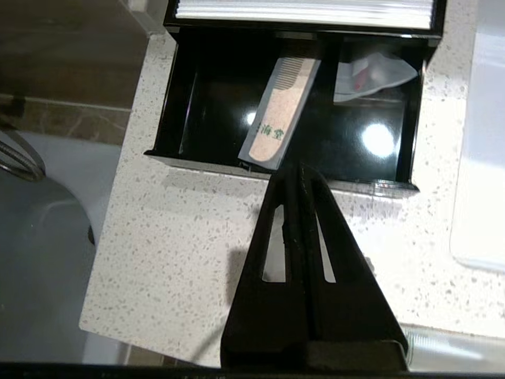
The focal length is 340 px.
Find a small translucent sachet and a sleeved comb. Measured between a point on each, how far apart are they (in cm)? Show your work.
Small translucent sachet: at (371, 73), depth ≈ 28.1 cm
Sleeved comb: at (280, 113), depth ≈ 30.4 cm
Difference across the image ≈ 7.9 cm
Depth difference = 30.4 − 28.1 = 2.3 cm
Straight-line distance = √(difference across the image² + depth difference²) = √(7.9² + 2.3²) = 8.2 cm
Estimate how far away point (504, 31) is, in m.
0.301
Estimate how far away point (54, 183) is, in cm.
65.3
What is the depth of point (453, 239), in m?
0.278
